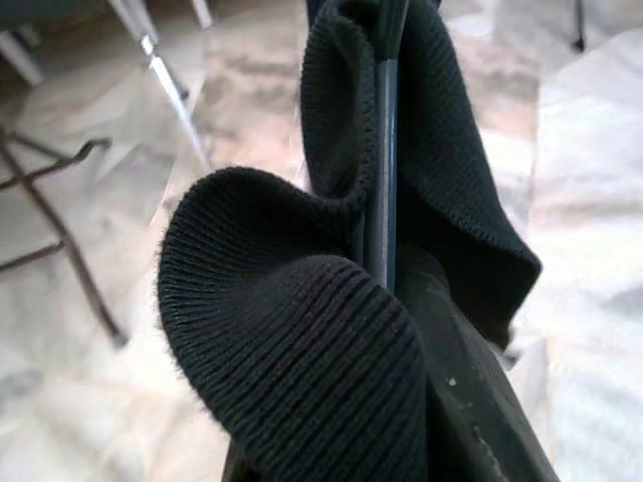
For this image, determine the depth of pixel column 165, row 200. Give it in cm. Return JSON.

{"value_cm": 98.9}

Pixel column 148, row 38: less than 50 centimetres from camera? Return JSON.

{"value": false}

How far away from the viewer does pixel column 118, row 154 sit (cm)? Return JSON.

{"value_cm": 108.2}

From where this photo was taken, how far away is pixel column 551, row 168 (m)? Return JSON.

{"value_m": 0.947}

